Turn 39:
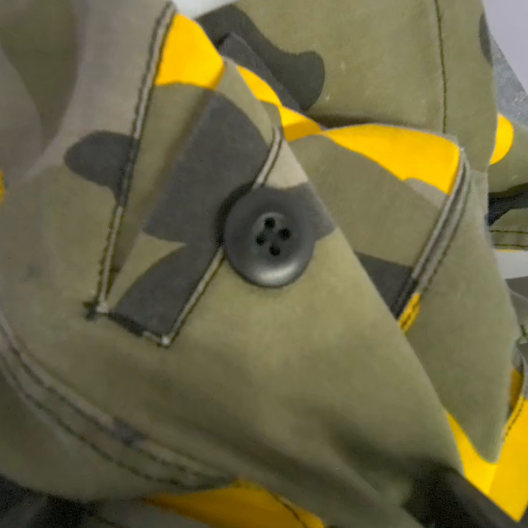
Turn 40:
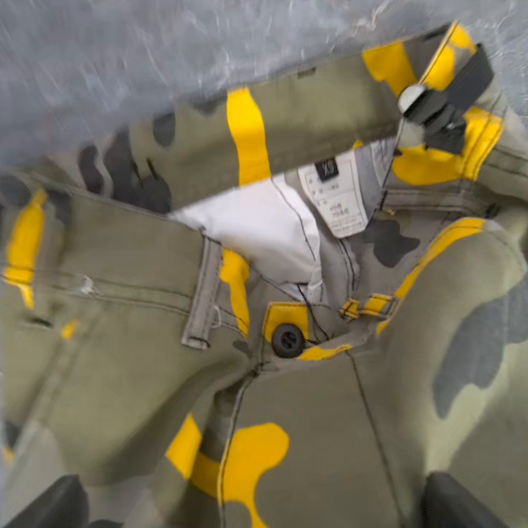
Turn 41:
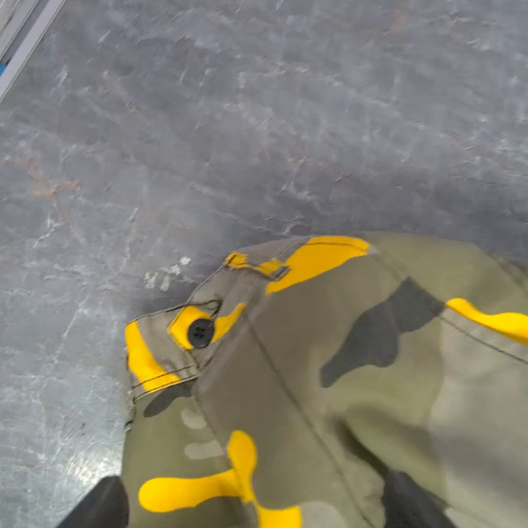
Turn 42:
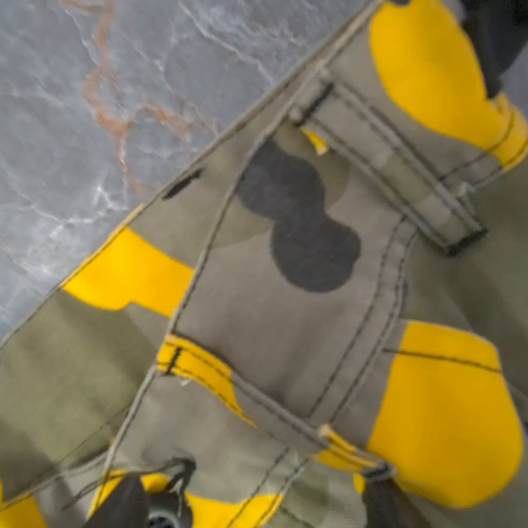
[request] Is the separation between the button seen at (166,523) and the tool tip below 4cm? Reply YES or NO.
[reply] YES
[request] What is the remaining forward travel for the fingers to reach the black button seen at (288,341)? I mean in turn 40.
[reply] 10.1cm
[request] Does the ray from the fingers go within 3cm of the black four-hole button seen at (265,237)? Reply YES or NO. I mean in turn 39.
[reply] NO
